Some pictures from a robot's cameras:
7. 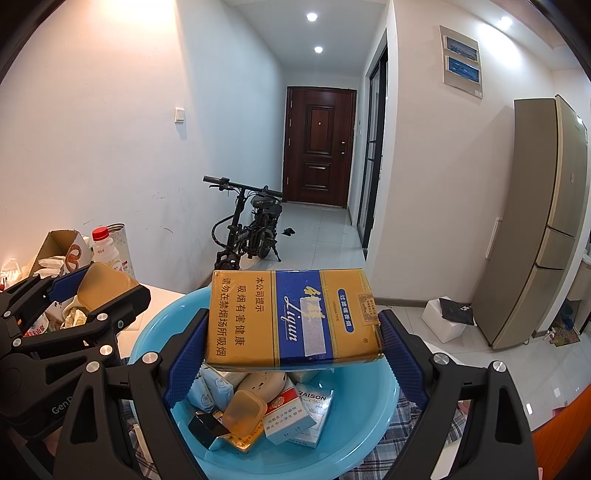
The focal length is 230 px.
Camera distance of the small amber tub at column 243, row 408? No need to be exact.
0.2 meters

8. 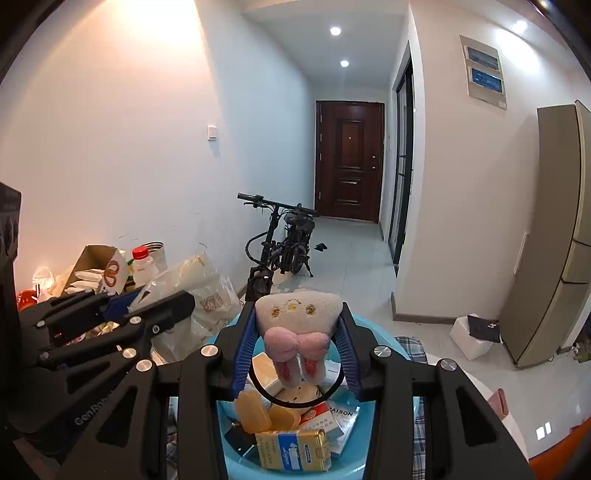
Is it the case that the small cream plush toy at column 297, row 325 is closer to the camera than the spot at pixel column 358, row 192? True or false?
true

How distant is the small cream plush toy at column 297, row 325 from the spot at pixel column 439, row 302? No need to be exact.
1.7 meters

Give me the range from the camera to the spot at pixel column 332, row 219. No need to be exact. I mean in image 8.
4.0 meters

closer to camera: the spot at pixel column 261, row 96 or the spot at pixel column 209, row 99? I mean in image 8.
the spot at pixel column 209, row 99

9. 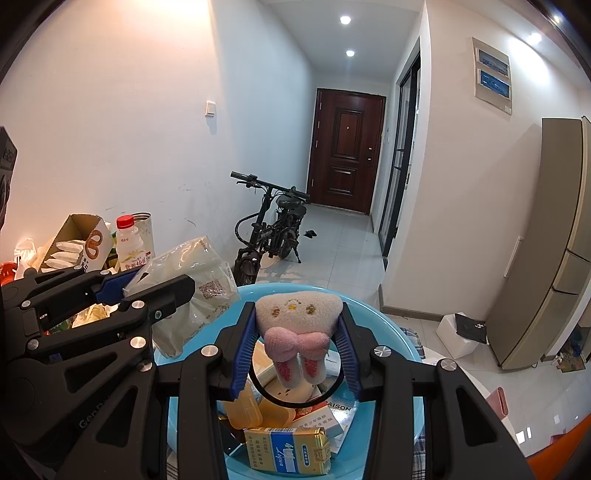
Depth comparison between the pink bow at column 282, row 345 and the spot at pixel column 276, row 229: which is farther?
the spot at pixel column 276, row 229

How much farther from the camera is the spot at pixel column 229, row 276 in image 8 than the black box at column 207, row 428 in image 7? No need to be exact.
1.4 meters

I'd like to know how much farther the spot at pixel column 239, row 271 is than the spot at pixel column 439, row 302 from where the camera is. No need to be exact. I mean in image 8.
0.4 meters

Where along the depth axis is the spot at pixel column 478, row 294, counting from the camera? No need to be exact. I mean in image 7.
1.3 meters

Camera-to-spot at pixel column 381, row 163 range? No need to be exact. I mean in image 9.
3.3 meters

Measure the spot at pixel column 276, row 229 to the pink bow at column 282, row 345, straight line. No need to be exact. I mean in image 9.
1.6 meters

